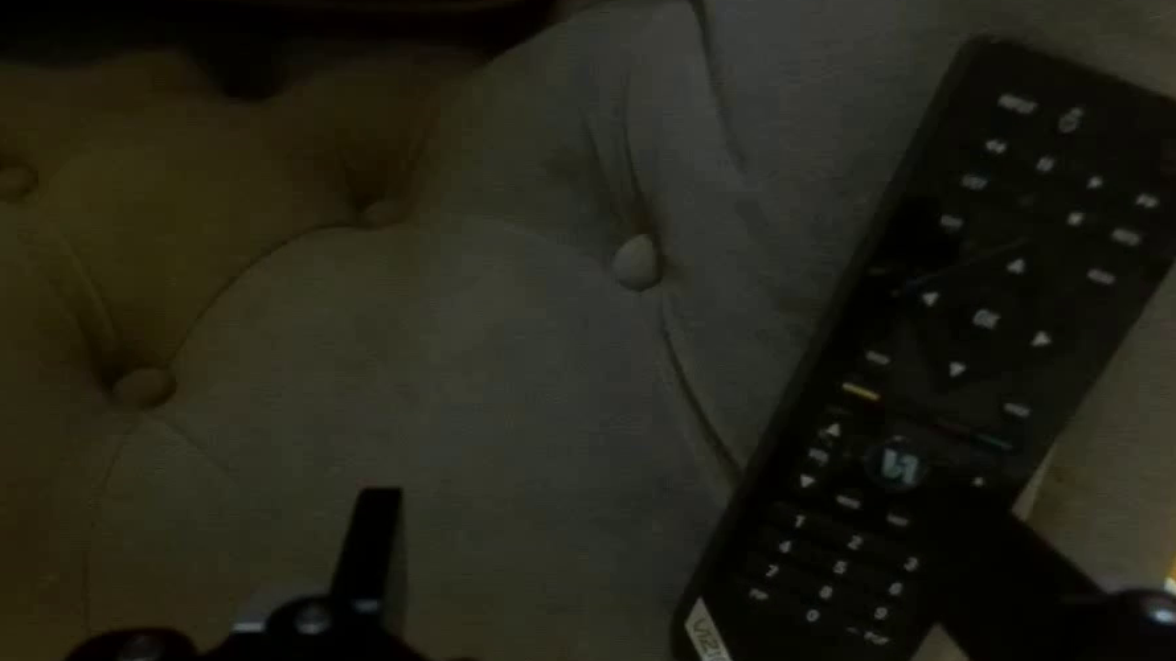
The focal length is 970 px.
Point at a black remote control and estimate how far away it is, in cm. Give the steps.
Location: (1068, 169)
Opposite edges: (823, 323), (1054, 440)
Size in pixels = sqrt((1054 - 823)^2 + (440 - 323)^2) = 259 px
Physical size ≈ 5.7 cm
Depth = focal length * physical size / size in pixels = 970 * 5.7 / 259 = 21.3 cm
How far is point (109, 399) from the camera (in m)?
0.316
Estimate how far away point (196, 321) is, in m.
0.345
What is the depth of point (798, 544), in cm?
24.3
